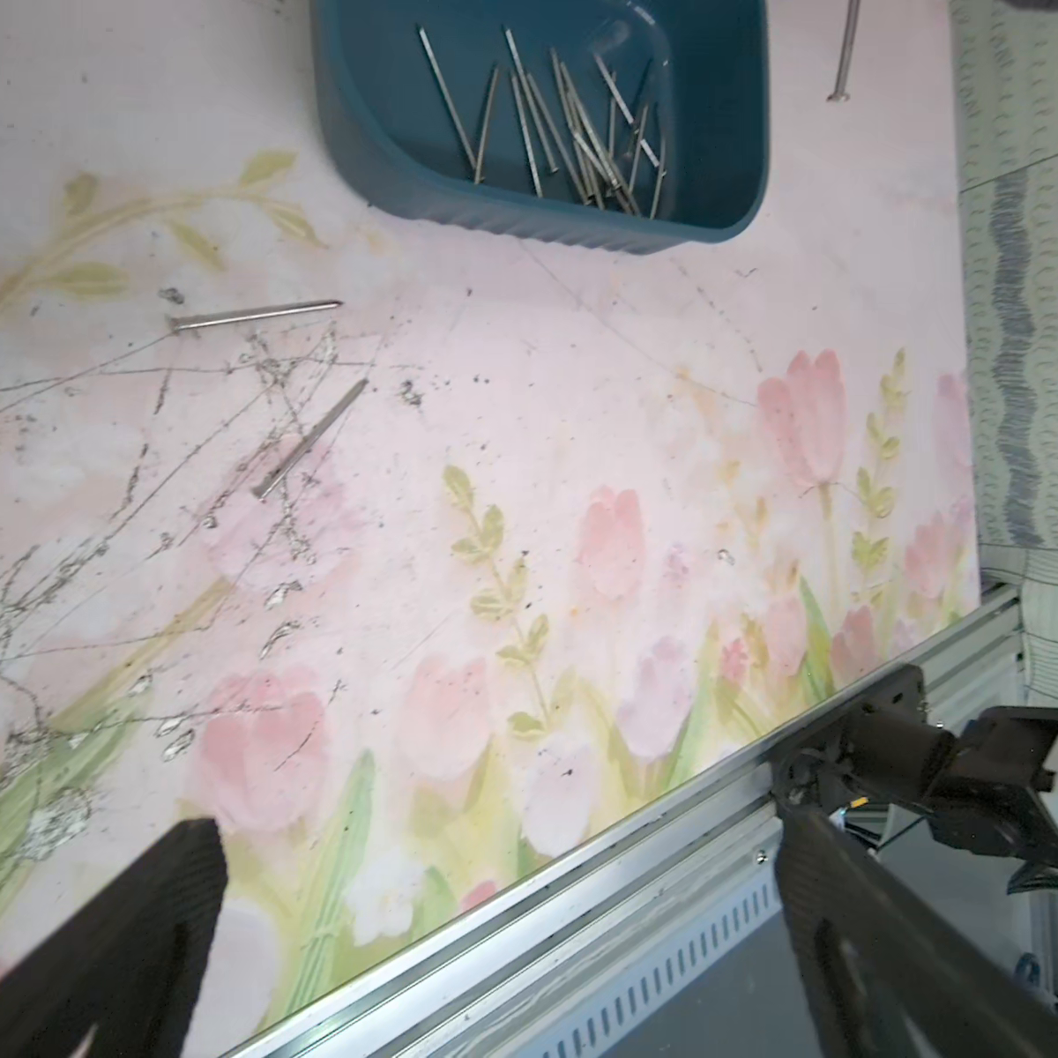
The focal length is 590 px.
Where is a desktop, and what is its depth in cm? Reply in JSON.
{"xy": [579, 413], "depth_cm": 35.6}
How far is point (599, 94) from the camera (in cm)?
34.9
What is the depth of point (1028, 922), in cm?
67.3
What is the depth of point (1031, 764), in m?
0.35
